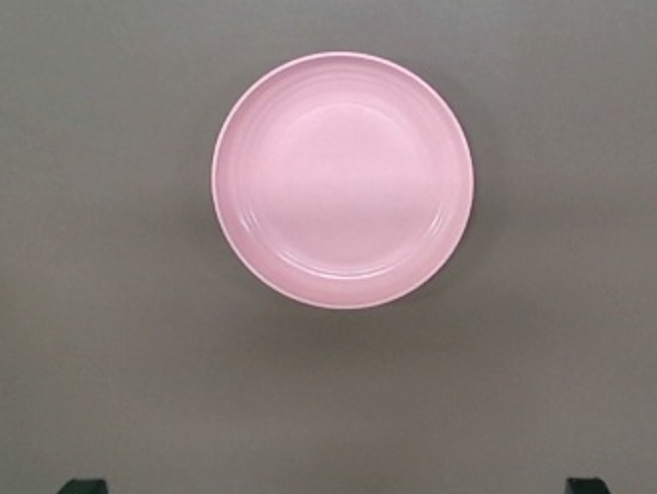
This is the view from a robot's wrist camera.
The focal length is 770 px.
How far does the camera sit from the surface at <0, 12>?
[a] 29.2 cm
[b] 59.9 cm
[b]
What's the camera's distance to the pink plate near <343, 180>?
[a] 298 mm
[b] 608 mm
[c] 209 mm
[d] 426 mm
[b]
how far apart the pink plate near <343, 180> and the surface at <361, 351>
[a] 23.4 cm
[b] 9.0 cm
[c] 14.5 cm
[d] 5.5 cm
[c]
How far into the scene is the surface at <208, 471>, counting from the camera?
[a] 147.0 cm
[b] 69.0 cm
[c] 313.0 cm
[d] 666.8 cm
[b]
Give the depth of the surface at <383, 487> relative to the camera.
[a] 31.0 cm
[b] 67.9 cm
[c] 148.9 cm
[b]
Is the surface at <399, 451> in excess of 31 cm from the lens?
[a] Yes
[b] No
[a]
